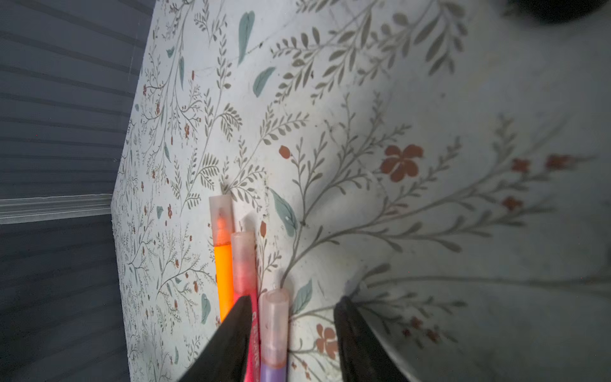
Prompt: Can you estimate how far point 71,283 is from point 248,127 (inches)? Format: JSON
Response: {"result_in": 29.9}

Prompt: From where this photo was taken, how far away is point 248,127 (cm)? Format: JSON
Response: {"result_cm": 14.9}

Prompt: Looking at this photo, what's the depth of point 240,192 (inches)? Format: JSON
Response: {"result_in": 6.3}

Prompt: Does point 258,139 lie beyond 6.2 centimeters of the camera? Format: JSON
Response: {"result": true}

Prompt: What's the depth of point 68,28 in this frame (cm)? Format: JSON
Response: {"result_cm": 30.7}

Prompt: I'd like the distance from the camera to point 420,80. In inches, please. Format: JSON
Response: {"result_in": 3.0}

